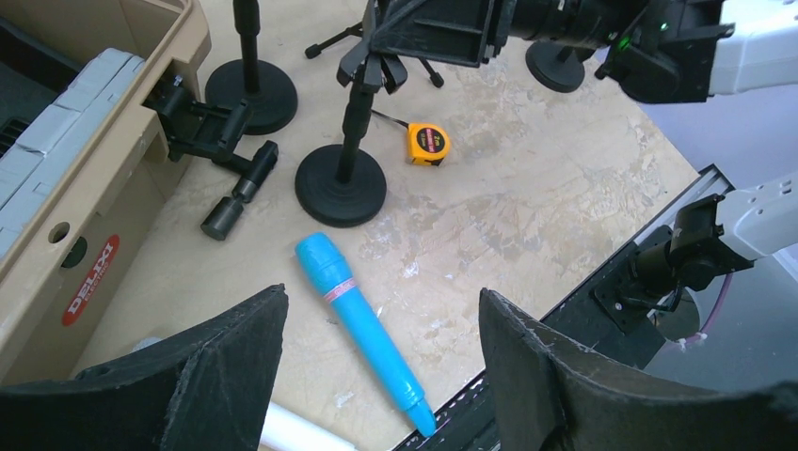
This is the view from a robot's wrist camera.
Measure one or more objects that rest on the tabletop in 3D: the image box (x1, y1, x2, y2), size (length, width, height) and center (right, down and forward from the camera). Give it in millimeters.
blue flashlight: [295, 233, 437, 437]; [228, 37, 40]; [-34, 113, 414] mm

